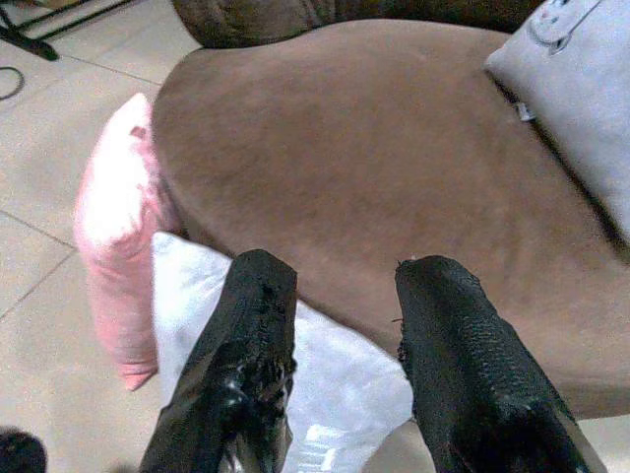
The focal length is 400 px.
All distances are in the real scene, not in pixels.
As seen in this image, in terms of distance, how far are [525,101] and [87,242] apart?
0.486 metres

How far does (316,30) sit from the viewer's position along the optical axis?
0.606 m

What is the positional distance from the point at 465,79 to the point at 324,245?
0.925 feet

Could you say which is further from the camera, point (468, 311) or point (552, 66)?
point (552, 66)

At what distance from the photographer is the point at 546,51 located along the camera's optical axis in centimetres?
36.5

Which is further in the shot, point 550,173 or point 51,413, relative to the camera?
point 51,413

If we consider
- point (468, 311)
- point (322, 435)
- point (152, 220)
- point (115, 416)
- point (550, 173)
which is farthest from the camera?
point (115, 416)

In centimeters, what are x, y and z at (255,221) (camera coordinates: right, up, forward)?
(-5.5, 1.1, 37.4)

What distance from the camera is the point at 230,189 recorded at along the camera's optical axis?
39.2 cm

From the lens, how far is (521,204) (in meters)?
0.348

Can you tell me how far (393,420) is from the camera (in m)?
0.301

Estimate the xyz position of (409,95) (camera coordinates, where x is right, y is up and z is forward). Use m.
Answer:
(0.105, 0.152, 0.440)

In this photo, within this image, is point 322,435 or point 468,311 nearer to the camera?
point 468,311

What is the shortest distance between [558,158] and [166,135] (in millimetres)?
414

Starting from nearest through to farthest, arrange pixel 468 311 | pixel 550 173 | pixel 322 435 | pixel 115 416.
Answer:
pixel 468 311, pixel 322 435, pixel 550 173, pixel 115 416

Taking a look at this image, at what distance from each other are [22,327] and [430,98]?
768mm

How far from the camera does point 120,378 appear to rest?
25.42 inches

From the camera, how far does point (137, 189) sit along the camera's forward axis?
451mm

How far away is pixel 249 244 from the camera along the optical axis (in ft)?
1.220

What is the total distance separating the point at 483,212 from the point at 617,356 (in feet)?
0.479

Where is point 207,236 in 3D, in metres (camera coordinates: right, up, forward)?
(-0.106, -0.003, 0.394)

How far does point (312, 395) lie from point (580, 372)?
0.677 feet

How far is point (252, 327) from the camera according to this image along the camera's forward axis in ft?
0.224
